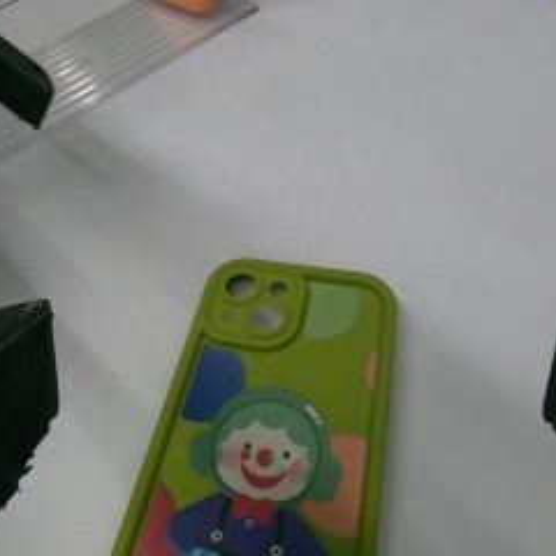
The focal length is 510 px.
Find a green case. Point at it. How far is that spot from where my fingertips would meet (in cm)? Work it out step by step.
Where the fingertips would meet: at (289, 307), depth ≈ 11.2 cm
Green case: at (262, 478), depth ≈ 15.8 cm
Ahead = object depth - fingertip depth = 15.8 - 11.2 = 4.6 cm
Right of the fingertips ≈ -0.5 cm
Down from the fingertips ≈ 5.6 cm
Straight-line distance = √(ahead² + right² + down²) = √(4.6² + (-0.5)² + 5.6²) = 7.3 cm
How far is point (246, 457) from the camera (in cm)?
16.2
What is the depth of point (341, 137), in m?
0.270
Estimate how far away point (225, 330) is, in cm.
19.1
